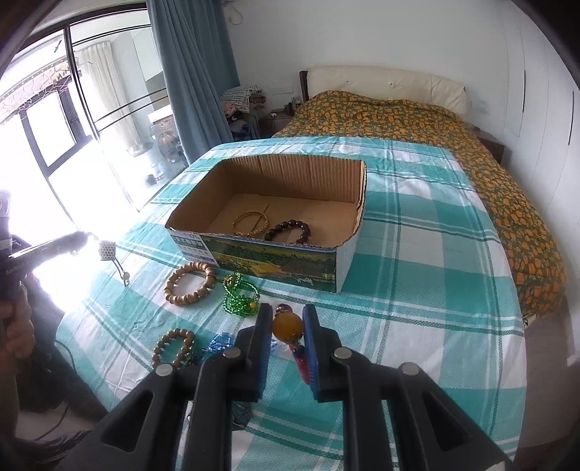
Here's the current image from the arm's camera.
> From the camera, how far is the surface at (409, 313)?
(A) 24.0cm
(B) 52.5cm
A
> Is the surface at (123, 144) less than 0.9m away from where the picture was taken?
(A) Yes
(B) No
B
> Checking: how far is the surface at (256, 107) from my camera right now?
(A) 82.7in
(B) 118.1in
A
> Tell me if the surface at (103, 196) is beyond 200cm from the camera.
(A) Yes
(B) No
B
